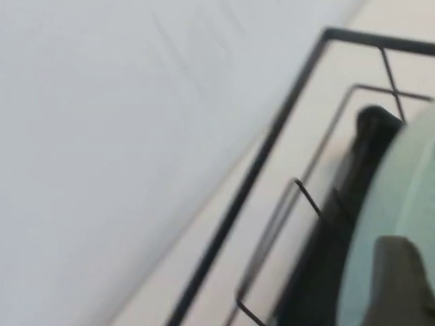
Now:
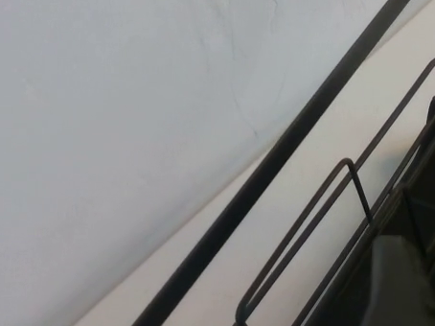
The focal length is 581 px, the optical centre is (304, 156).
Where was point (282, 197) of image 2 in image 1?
[255, 199]
